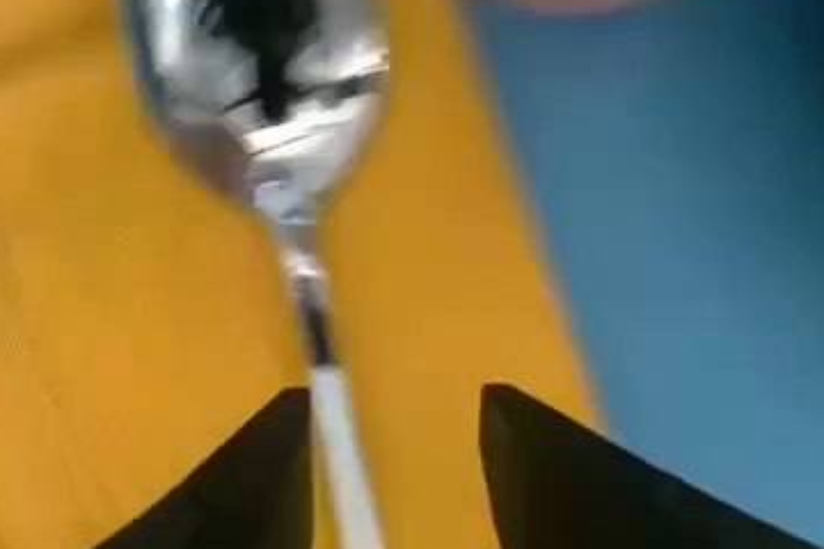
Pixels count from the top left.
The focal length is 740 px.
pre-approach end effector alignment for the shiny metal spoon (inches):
left 0.8, then up 2.0
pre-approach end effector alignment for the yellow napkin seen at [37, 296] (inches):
left 2.4, then up 0.3
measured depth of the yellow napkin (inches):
5.3
